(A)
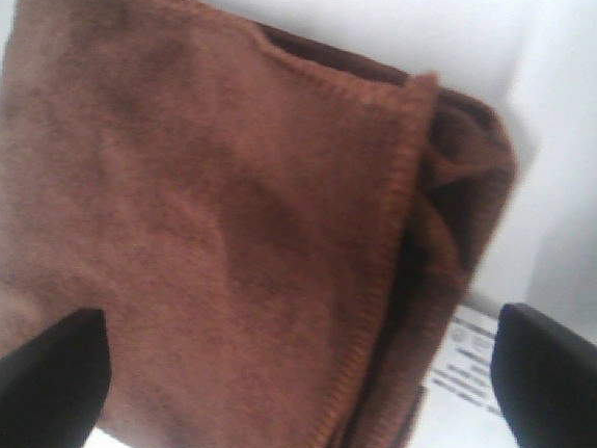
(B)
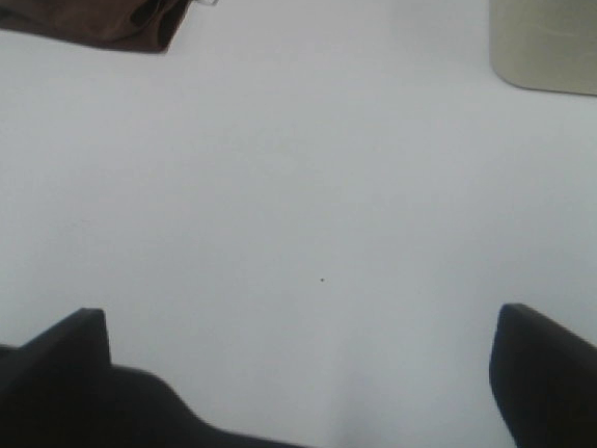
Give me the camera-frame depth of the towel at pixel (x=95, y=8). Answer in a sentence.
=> It's about 0.460m away.
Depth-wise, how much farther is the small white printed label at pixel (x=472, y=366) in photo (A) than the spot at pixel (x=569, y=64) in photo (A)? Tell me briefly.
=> 0.020m farther.
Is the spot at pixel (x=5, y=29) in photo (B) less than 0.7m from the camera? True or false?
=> true
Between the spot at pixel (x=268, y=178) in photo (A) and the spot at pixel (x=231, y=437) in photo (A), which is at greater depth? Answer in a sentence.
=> The spot at pixel (x=231, y=437) in photo (A) is more distant.
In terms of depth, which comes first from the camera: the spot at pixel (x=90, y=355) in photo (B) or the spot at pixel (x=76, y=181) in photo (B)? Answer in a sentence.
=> The nearer one is the spot at pixel (x=90, y=355) in photo (B).
